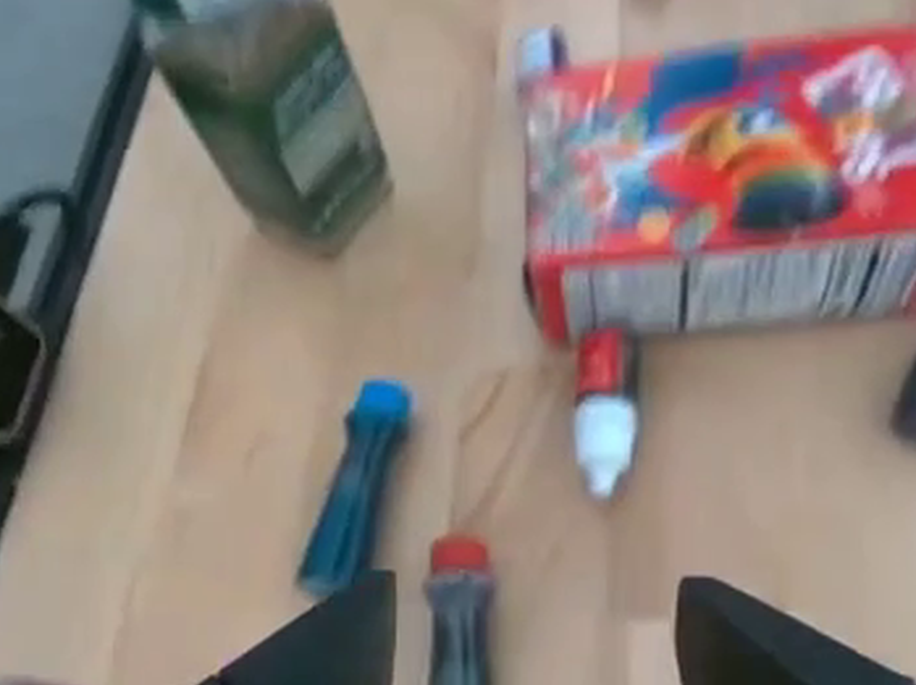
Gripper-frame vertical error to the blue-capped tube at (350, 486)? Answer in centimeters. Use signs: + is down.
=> 3.7
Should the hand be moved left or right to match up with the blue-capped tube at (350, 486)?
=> left
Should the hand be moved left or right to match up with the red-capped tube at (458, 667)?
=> left
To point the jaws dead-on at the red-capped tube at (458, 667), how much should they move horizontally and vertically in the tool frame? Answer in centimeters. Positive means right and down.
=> [-1.5, 6.9]
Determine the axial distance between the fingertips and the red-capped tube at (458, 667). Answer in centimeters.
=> 8.7
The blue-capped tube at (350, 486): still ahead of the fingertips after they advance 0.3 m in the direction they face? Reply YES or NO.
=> NO.
